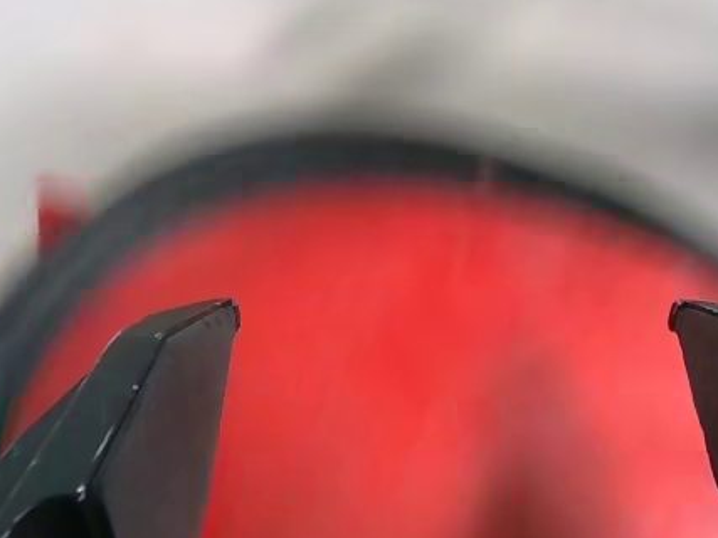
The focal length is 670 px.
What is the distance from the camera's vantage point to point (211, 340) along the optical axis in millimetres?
92

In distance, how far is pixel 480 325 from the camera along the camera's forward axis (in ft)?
0.543

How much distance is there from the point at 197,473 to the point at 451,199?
13.7 cm

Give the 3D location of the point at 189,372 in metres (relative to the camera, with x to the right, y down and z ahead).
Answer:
(-0.021, 0.013, 0.083)

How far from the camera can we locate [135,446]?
0.224 feet

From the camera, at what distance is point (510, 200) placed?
203 mm

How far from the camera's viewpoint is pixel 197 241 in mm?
174

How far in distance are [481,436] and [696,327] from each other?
2.32 inches

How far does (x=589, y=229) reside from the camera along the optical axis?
0.643ft

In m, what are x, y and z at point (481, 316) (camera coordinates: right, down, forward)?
(0.031, 0.012, 0.168)

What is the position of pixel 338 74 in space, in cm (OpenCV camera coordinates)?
(-0.8, -8.2, 28.3)

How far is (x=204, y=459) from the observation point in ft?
0.281

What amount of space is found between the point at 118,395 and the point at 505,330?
4.48 inches

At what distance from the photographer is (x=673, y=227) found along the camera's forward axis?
0.195m

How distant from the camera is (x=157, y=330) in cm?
7.9
